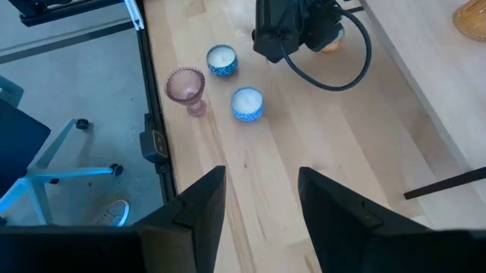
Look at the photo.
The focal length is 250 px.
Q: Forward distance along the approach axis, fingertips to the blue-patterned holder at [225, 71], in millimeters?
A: 407 mm.
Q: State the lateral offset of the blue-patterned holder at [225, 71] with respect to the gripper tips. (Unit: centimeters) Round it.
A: Left: 4 cm.
